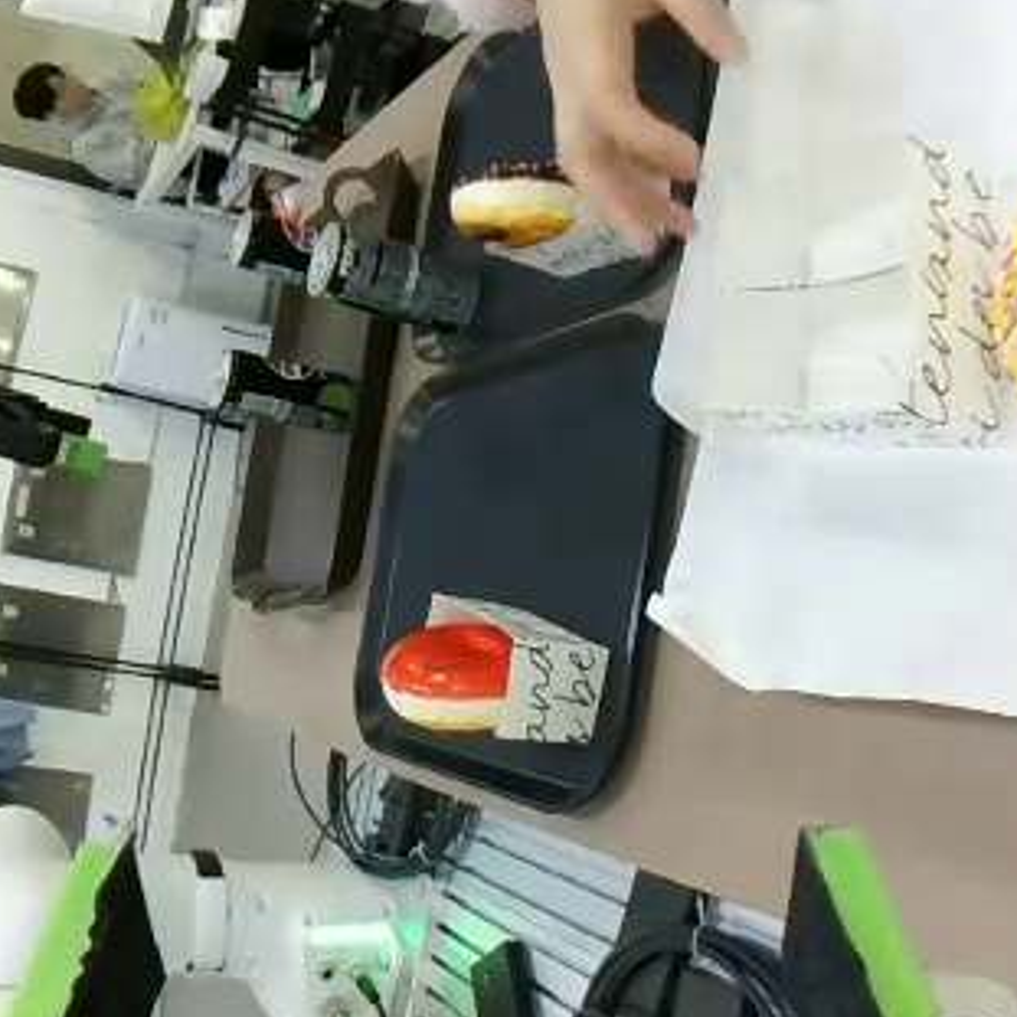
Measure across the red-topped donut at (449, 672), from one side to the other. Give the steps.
Real size ≈ 5.6 cm
Edge pixels: (446, 626), (446, 730)
Size in the image = 730 − 626 = 104 px
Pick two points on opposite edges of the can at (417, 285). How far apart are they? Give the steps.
Real size ≈ 11.2 cm
Edge pixels: (313, 257), (474, 301)
Size in the image = √((474 − 313)² + (301 − 257)²) = 167 px
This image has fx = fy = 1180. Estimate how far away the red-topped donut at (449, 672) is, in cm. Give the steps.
Distance = focal length × real size ÷ size in the image = 1180 × 5.6 ÷ 104 = 63.5 cm
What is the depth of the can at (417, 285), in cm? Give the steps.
Distance = focal length × real size ÷ size in the image = 1180 × 11.2 ÷ 167 = 79.1 cm
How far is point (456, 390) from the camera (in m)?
0.817
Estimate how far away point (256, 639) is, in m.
1.122
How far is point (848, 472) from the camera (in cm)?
43.5
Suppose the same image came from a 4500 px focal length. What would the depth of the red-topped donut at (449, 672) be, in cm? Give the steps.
Distance = focal length × real size ÷ size in the image = 4500 × 5.6 ÷ 104 = 242.3 cm
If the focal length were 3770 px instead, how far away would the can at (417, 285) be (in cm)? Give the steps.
Distance = focal length × real size ÷ size in the image = 3770 × 11.2 ÷ 167 = 252.8 cm
